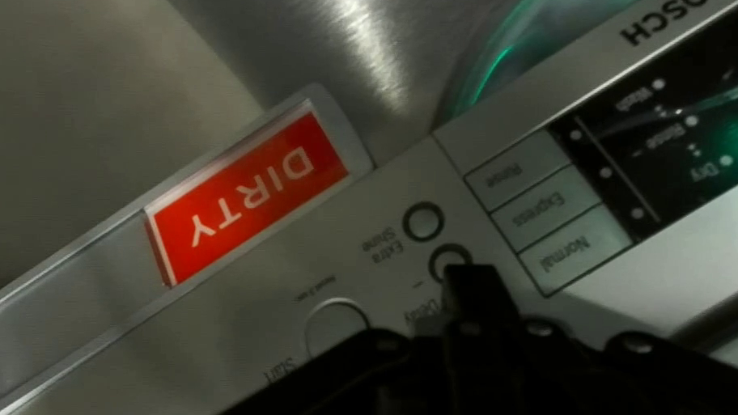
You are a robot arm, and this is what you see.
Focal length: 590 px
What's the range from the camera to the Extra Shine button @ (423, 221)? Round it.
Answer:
19 cm
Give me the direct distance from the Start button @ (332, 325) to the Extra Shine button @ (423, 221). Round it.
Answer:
4 cm
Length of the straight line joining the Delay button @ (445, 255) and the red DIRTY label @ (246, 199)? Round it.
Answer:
8 cm
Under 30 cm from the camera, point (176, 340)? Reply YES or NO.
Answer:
YES
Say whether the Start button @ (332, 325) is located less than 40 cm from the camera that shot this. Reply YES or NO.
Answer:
YES
